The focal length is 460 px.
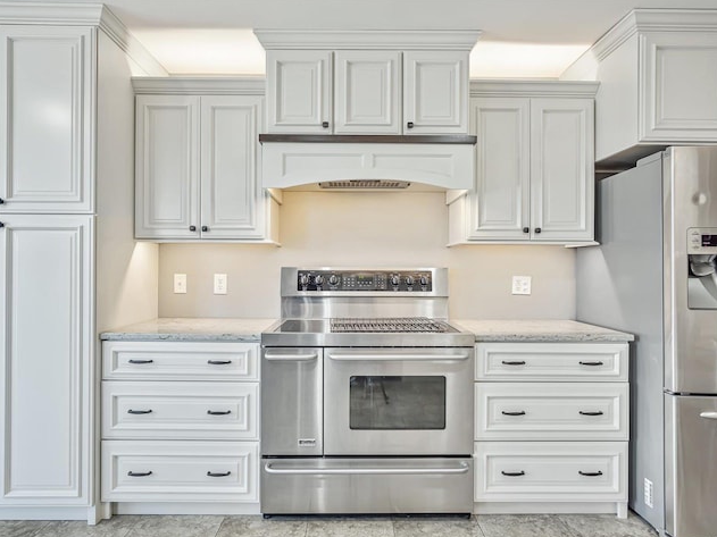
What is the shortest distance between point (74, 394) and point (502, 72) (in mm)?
3005

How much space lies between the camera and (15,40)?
2142mm

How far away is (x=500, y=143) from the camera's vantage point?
8.30ft

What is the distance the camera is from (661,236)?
2.04 metres

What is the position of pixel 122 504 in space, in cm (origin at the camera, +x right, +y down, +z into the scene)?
(-115, 115, 224)

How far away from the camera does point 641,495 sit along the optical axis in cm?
219

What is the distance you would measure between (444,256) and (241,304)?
1.30 meters

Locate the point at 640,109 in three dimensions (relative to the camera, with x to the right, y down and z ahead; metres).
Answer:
(1.35, -0.76, 2.21)

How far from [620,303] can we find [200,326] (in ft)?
7.20

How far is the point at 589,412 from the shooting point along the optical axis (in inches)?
87.9

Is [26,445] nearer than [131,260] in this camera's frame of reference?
Yes

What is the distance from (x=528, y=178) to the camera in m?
2.53

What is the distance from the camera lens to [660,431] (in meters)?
2.06

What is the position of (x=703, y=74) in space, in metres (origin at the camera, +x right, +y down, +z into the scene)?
(1.65, -0.93, 2.21)

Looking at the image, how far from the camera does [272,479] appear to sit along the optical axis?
7.18 ft

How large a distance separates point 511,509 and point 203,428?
5.10ft

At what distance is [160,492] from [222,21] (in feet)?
7.64

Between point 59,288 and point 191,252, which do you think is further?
point 191,252

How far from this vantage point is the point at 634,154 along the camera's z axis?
94.8 inches

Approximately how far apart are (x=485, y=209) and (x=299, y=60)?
1.26 meters

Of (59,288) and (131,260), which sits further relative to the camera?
(131,260)
